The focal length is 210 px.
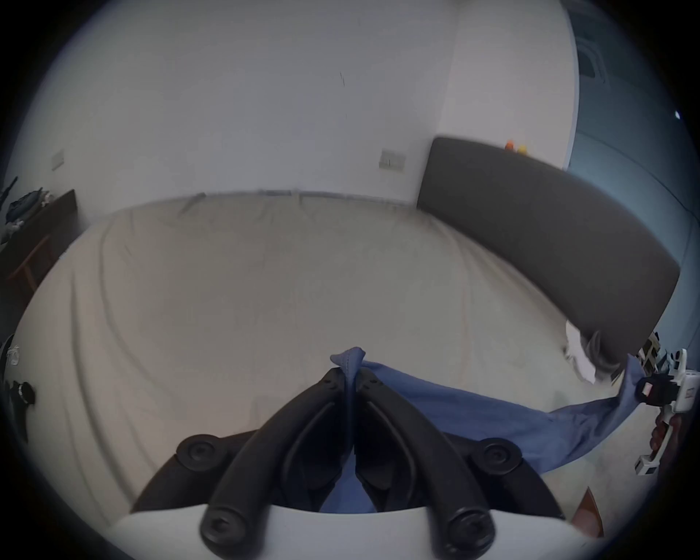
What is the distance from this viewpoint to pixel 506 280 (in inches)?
26.61

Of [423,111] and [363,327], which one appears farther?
[423,111]

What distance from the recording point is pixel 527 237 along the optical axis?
0.640 metres

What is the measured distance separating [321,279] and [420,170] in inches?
45.86

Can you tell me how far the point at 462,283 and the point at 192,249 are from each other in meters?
0.795

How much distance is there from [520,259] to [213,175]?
1.460 meters

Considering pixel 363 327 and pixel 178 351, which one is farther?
pixel 363 327

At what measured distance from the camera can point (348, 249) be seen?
0.612 meters

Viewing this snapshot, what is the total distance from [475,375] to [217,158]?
123.7 centimetres

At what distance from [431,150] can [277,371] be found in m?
1.361

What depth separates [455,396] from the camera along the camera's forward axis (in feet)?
0.824

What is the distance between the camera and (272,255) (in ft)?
1.692

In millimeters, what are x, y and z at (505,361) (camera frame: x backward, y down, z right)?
(-343, 173, 333)

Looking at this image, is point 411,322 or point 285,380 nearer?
point 285,380

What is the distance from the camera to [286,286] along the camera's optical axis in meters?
0.426

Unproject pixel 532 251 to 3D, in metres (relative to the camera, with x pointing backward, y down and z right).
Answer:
(-0.629, -0.123, 0.746)

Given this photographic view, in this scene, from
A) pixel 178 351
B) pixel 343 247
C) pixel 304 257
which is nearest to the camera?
pixel 178 351

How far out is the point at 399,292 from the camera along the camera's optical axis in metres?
0.483

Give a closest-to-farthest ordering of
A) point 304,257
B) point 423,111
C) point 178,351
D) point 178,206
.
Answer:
1. point 178,351
2. point 304,257
3. point 178,206
4. point 423,111

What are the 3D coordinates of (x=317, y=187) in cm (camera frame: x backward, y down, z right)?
(-105.3, -51.0, -17.7)

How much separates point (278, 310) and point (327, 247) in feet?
0.949

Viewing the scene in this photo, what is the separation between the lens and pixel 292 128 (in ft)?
2.661

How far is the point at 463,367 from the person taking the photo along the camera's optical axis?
1.064 ft
